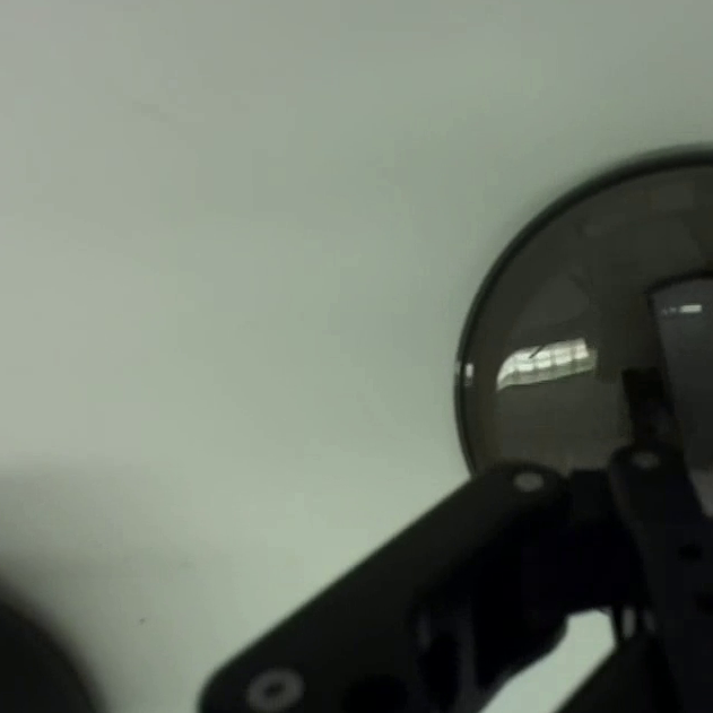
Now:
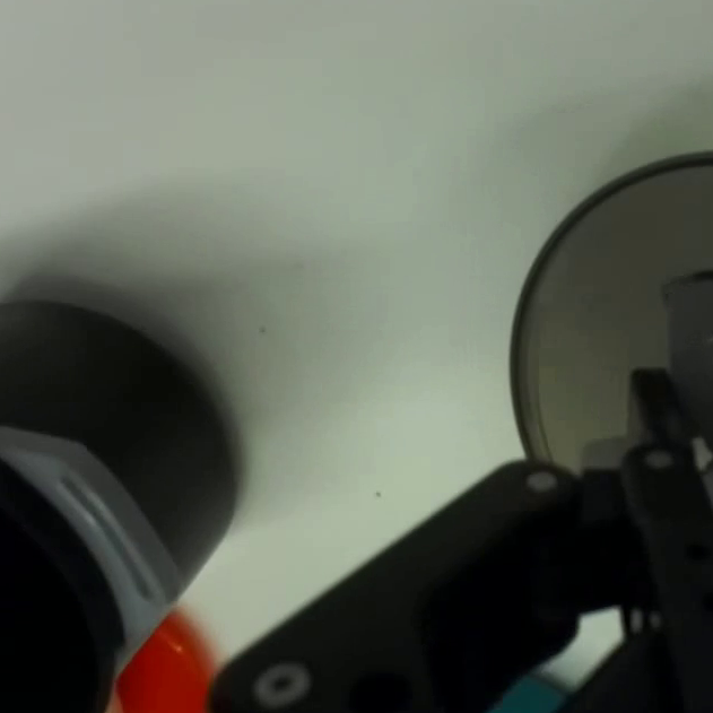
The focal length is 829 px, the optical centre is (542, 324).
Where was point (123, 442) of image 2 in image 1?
out of view
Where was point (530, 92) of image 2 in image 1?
[438, 433]
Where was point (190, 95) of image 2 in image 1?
[73, 388]
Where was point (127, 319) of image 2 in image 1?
out of view
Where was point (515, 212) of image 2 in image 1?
hidden
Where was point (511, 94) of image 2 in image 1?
[418, 432]
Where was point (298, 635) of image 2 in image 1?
on the gripper
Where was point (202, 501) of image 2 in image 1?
out of view
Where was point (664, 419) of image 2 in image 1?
on the gripper
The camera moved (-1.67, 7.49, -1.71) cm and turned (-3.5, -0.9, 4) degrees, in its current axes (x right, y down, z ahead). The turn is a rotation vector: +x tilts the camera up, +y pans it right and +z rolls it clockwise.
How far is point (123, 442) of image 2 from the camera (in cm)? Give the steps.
Same point in image 1: out of view, so can't triangulate
Estimated depth ≈ 22.3 cm
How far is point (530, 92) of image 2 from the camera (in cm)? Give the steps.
Same point in image 1: (438, 433)
Lens distortion: small
With the camera's turn undone = (438, 433) rotated by (3.5, 0.9, -4) degrees = (458, 388)
Disparity in y = 388 − 92 = 296 px
Pixels from centre = 388 − 324 = 64 px
Depth = (focal length × move down − pixels from centre × move ahead) ÷ disparity = (829 × 7.49 − 64 × (-1.71)) ÷ 296 = (6209.21 − (-109.44)) ÷ 296 = 6318.65 ÷ 296 = 21.3 cm
